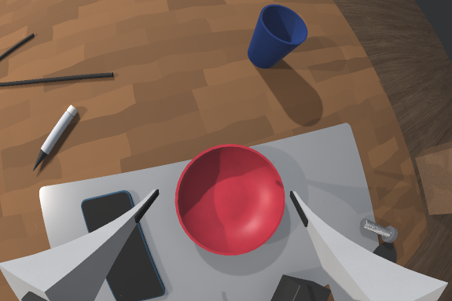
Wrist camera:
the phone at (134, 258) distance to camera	22 centimeters
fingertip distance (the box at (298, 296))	19 centimeters
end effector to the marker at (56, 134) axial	8 centimeters
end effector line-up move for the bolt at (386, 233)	right: 27 centimeters, down: 16 centimeters
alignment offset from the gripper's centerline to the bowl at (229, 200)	right: 0 centimeters, down: 6 centimeters
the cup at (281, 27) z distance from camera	33 centimeters
